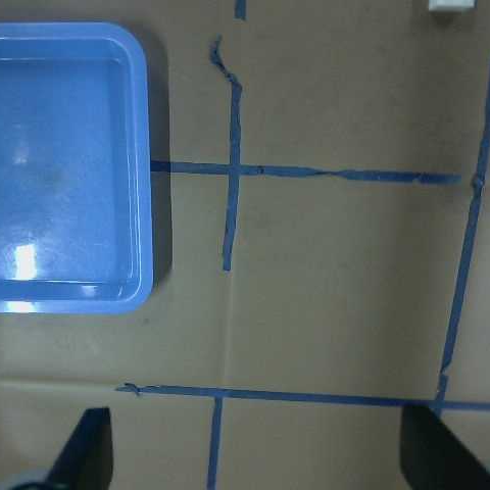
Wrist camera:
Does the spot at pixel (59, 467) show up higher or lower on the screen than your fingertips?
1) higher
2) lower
2) lower
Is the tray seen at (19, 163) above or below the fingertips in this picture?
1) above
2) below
1) above
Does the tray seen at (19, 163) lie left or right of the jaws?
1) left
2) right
1) left
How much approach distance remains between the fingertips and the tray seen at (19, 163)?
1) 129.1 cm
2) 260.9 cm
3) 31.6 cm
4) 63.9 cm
3) 31.6 cm
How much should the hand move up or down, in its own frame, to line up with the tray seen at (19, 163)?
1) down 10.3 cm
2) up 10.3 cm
2) up 10.3 cm
